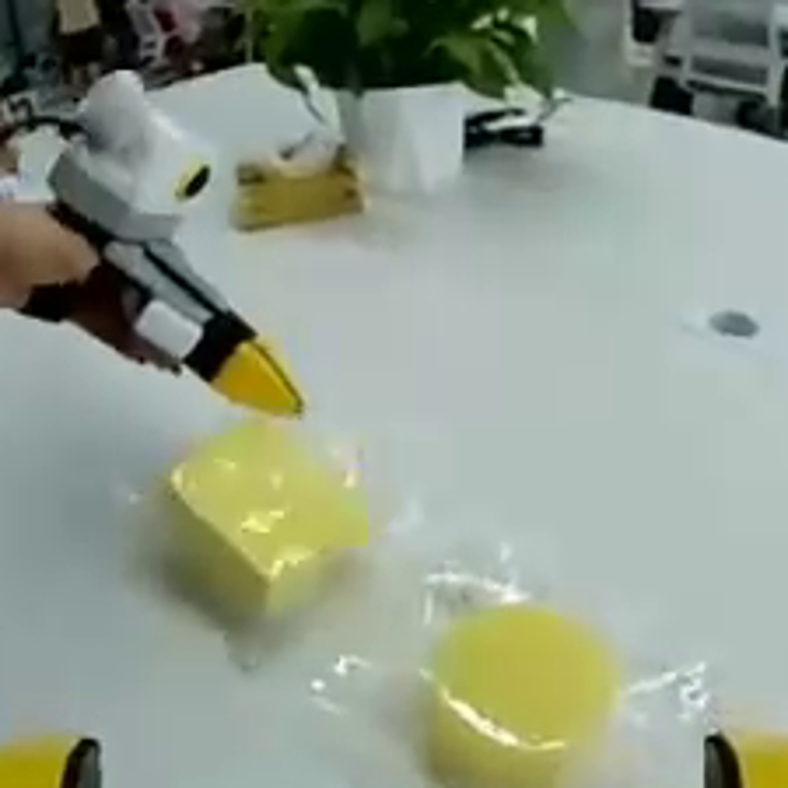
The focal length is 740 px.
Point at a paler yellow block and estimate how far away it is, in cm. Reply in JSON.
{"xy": [267, 513], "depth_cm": 36.3}
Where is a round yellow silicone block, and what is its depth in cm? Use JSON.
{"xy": [523, 681], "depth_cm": 27.2}
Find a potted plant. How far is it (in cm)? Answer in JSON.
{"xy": [401, 15], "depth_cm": 67.1}
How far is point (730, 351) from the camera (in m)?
0.51
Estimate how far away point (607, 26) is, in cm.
453.0
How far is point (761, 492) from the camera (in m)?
0.39
